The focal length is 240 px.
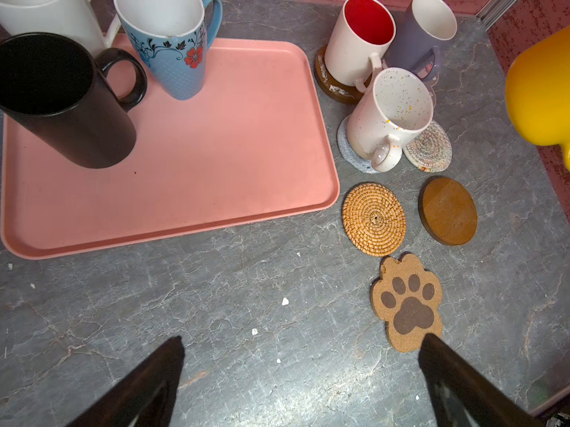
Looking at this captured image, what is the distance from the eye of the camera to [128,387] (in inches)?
2.86

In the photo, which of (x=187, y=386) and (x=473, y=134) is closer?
(x=187, y=386)

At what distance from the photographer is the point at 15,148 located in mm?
292

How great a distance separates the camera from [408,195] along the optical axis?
386 mm

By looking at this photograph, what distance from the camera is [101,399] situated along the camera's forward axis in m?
0.070

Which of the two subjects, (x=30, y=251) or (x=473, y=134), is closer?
(x=30, y=251)

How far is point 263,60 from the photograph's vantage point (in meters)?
0.388

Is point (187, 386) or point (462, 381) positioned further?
point (187, 386)

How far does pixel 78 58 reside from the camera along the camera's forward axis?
0.247 meters

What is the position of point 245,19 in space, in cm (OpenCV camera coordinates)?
(-6.4, -30.3, 40.6)

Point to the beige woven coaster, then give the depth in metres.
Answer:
(428, 151), 0.408 metres

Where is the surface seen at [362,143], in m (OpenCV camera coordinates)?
(0.113, -0.093, 0.338)

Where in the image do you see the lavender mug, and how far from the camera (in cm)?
(421, 40), 36.6 cm

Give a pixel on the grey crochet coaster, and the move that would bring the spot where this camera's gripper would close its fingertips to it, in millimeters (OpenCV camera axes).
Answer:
(347, 148), offset (94, -147, 282)

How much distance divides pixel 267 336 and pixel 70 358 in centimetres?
19.8

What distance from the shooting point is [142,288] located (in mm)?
286

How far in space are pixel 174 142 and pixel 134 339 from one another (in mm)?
222

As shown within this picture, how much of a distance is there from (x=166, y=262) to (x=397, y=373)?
12.83 inches

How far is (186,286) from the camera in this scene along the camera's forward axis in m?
0.295

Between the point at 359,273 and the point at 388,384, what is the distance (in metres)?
0.136

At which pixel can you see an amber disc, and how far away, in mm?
(332, 93), 393 mm

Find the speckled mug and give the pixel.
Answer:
(388,118)
